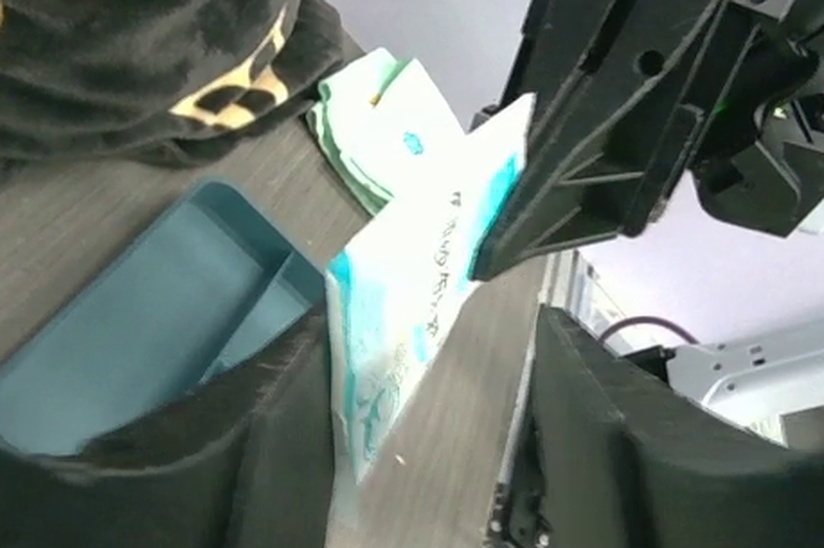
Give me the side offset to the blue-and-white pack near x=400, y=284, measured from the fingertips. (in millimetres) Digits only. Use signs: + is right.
-8
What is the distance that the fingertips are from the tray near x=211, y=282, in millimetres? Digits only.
334
